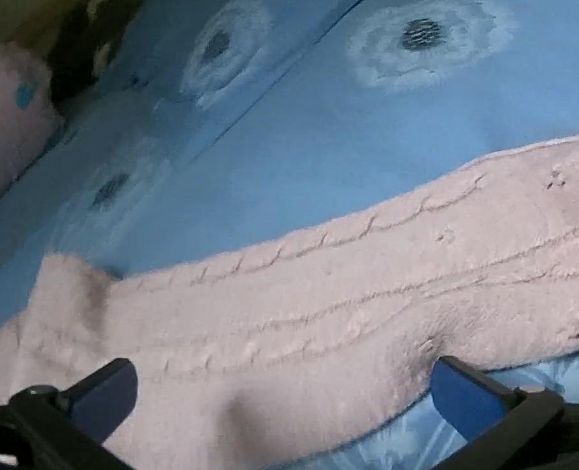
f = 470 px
**Which one is closer to the lens, the spot at pixel (562, 46) or the outstretched sleeve at (467, 264), in this image?**
the outstretched sleeve at (467, 264)

**Is the spot at pixel (154, 321) or the spot at pixel (109, 207) the nearer one?**
the spot at pixel (154, 321)

**Straight-line distance, the outstretched sleeve at (467, 264) to the spot at pixel (562, 46) in centimetres?**
15.9 cm

**In terms of distance to the camera, which is greater: the spot at pixel (446, 283) or the spot at pixel (476, 70)?**
the spot at pixel (476, 70)

